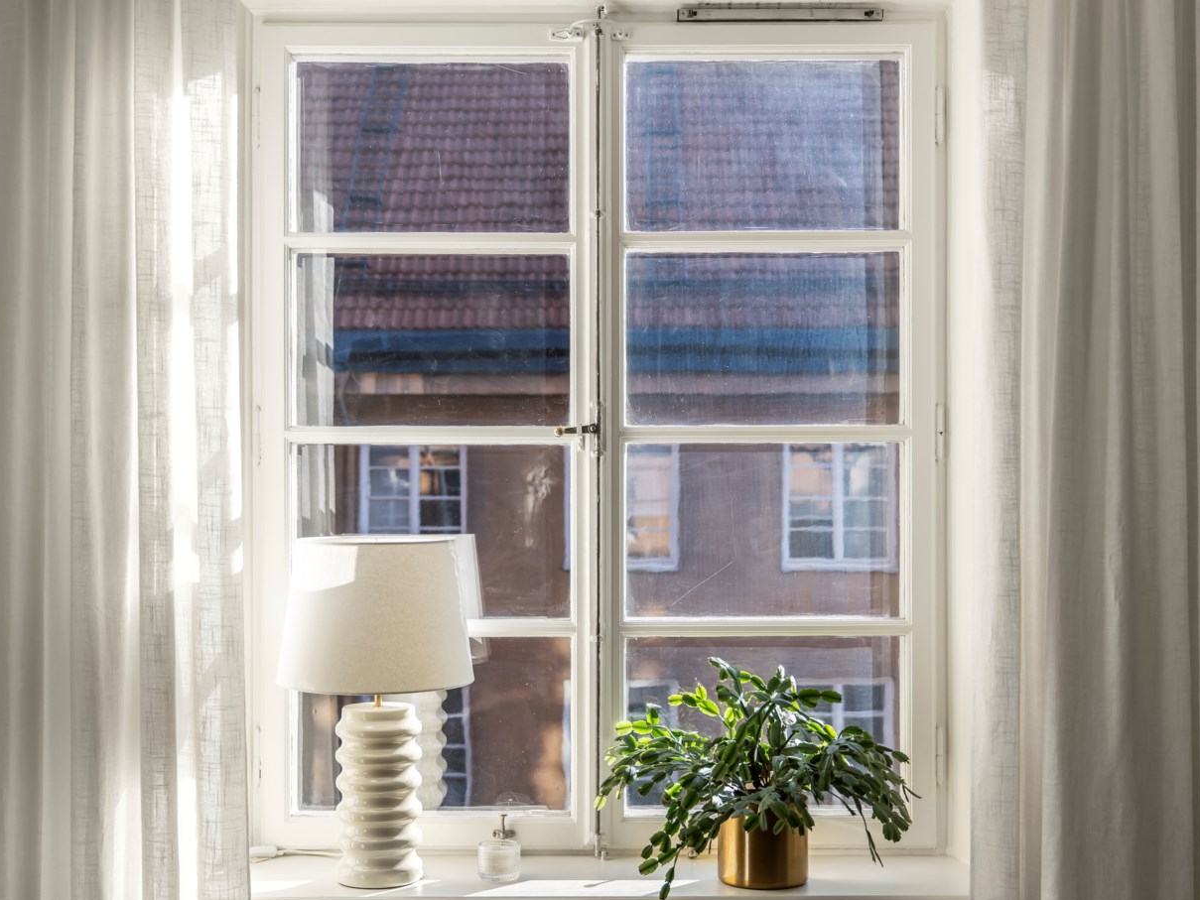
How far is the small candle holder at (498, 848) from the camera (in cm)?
275.0
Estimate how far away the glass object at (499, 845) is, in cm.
275.0
